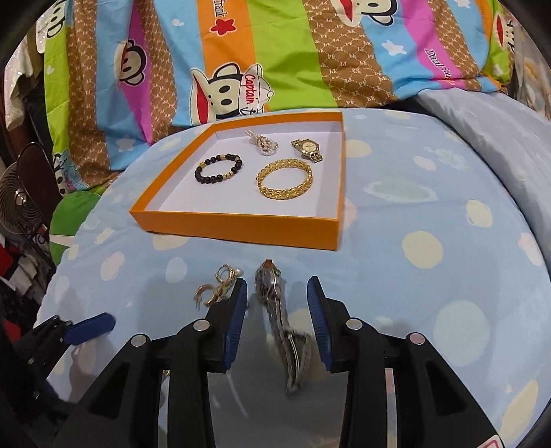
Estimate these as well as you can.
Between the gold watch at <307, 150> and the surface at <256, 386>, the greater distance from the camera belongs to the gold watch at <307, 150>.
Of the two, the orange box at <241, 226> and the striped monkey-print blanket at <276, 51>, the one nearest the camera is the orange box.
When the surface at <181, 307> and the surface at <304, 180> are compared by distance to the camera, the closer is the surface at <181, 307>.
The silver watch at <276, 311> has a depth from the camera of 5 inches.
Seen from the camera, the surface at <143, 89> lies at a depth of 19 inches.
